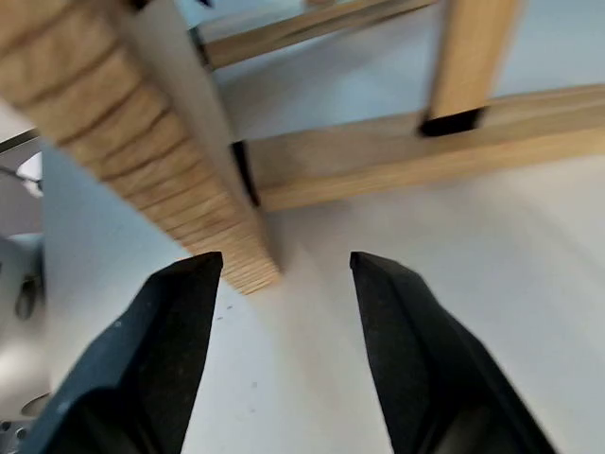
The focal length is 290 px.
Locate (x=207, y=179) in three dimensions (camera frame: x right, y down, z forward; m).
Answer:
(-0.023, -0.017, 0.075)

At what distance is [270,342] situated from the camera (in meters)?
0.13

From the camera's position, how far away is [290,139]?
14.5cm

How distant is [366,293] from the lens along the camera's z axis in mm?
89

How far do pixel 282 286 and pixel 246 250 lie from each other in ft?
0.12

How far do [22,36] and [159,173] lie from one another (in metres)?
0.03

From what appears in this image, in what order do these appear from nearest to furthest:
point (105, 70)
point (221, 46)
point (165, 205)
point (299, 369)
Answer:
point (105, 70) < point (165, 205) < point (299, 369) < point (221, 46)

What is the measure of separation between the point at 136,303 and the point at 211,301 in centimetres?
2.7

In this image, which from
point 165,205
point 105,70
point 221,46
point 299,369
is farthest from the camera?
point 221,46

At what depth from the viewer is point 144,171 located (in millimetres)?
68

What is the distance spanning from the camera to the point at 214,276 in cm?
9.1

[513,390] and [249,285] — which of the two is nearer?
[513,390]

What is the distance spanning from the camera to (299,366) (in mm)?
119

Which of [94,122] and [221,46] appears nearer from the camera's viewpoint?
[94,122]

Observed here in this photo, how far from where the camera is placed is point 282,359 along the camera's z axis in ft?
0.40

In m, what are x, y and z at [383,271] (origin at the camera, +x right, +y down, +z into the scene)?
(0.022, 0.007, 0.074)

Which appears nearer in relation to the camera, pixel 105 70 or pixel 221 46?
pixel 105 70

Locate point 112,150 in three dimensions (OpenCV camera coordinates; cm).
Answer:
(-4.0, -2.0, 6.2)

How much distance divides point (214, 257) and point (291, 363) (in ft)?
0.20

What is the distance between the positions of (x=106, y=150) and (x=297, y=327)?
0.10 m

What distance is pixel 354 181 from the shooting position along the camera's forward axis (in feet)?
0.44

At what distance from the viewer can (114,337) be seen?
0.191 feet

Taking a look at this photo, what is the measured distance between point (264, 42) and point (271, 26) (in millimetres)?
11
